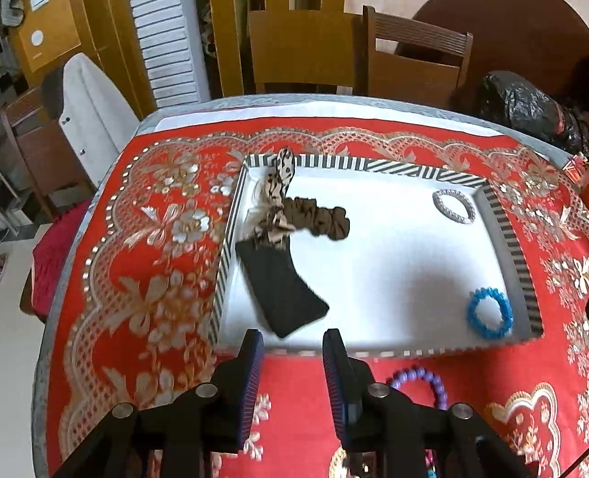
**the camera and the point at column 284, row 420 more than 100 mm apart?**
Yes.

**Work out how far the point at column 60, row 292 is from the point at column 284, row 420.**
Close to 304 mm.

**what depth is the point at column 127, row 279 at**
I'd estimate 269 mm.

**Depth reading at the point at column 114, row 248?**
It's 293 mm away.

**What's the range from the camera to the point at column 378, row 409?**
Around 67 mm.

